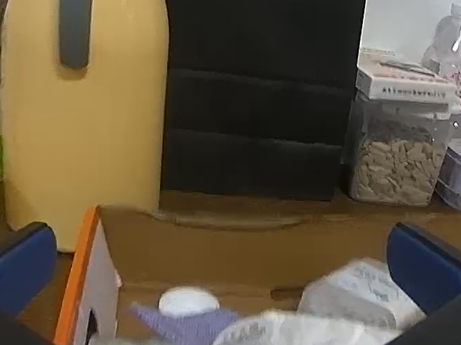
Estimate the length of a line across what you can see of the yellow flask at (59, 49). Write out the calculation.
Actual span ~ 13.1 cm
Endpoints: (1, 49), (168, 51)
Span in the image = sqrt((168 - 1)**2 + (51 - 49)**2) = 167 px
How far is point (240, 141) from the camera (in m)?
0.53
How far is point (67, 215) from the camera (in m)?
0.39
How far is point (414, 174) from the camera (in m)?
0.53
